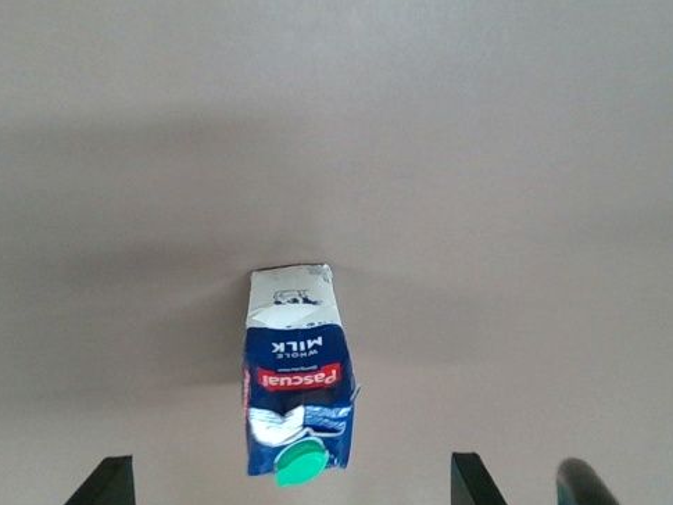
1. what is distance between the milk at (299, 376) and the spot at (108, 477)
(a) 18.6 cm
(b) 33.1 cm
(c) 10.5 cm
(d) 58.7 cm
a
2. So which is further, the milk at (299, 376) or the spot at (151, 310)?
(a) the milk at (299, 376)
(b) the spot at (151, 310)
b
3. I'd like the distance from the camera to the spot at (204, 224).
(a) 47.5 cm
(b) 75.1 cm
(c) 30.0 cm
a
